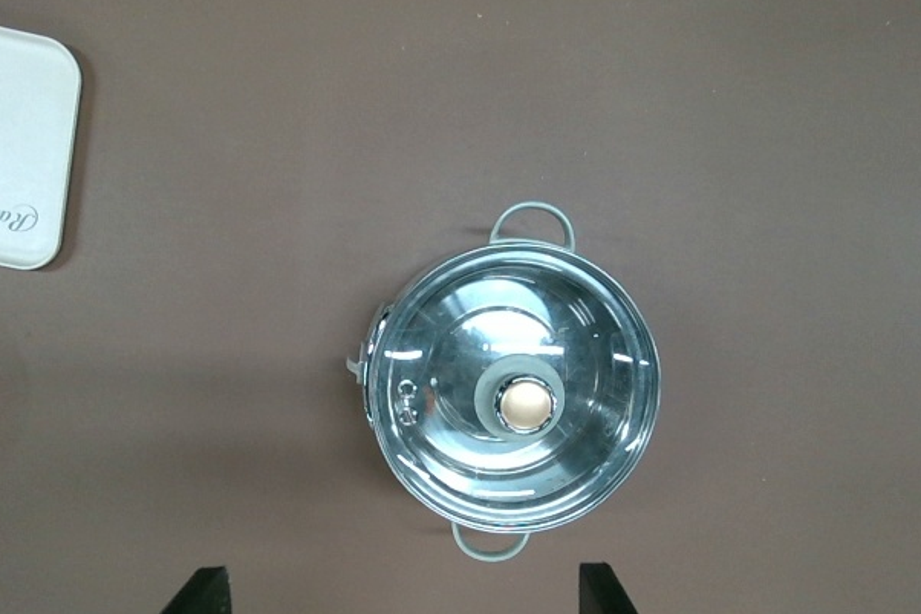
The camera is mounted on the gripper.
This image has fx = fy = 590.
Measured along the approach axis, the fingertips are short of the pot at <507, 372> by 29.2 cm.
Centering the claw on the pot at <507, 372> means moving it 6.1 cm right and 1.6 cm up.
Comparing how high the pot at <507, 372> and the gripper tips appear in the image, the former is higher.
